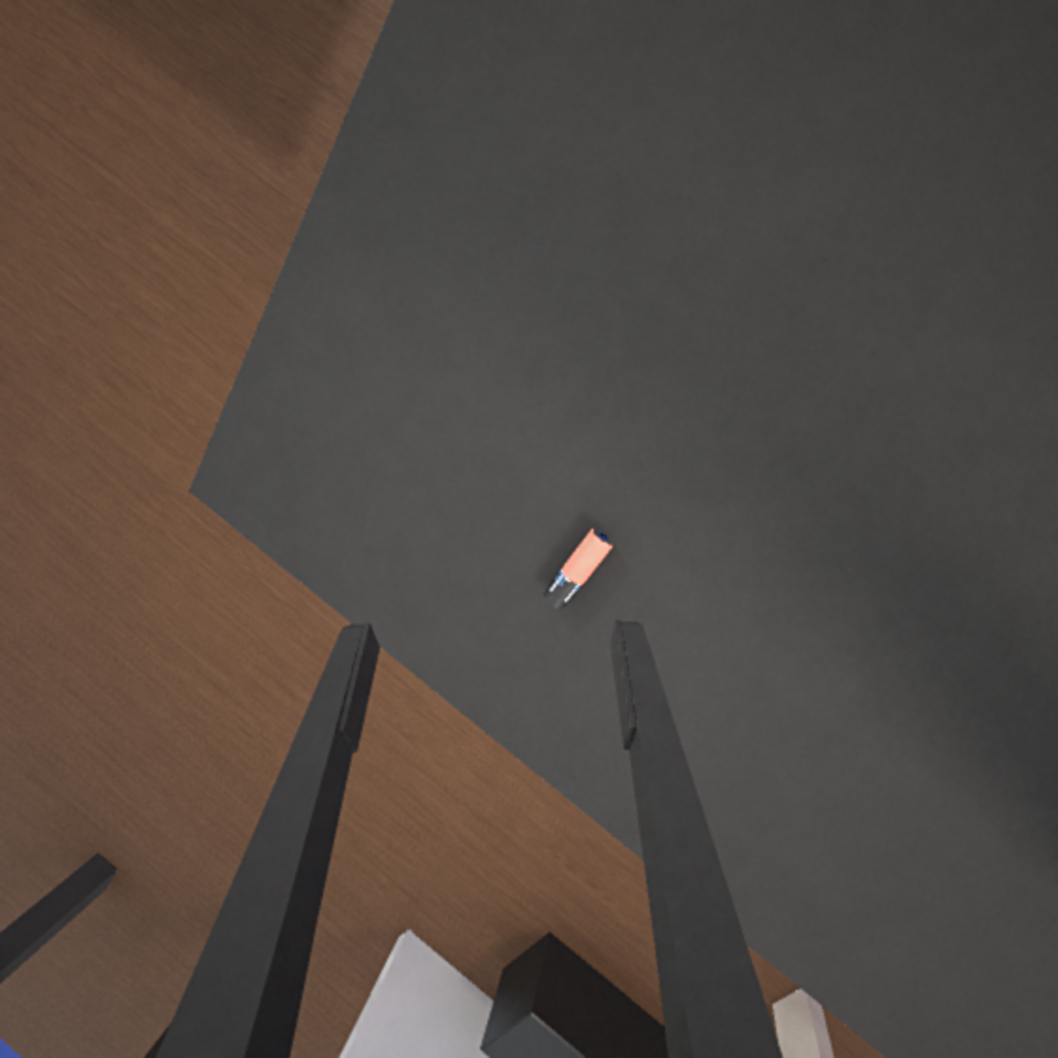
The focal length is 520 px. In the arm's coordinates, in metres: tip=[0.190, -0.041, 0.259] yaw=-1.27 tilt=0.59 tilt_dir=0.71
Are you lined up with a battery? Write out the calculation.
Battery: pixel (579, 569)
Going straight down, the gripper lands at: (611, 468)
Offset right in the picture ~ -0.021 m
Offset up in the picture ~ -0.077 m
Picture right, in the arm's axes = (cos(yaw), sin(yaw)) = (cos(-1.27), sin(-1.27)) = (0.296, -0.955)
Picture up, in the arm's axes = (-sin(yaw), cos(yaw)) = (0.955, 0.296)
Move = offset right * picture right + offset up * picture up = -0.021 * (0.296, -0.955) + (-0.077) * (0.955, 0.296) = (-0.080, -0.003) m
Goal = tip + move = (0.190, -0.041) + (-0.080, -0.003) = (0.110, -0.044) m
Length of the move = sqrt((-0.080)**2 + (-0.003)**2) = 0.080 m
Lined up (within 0.02 m)? 0.080 >= 0.02, so no
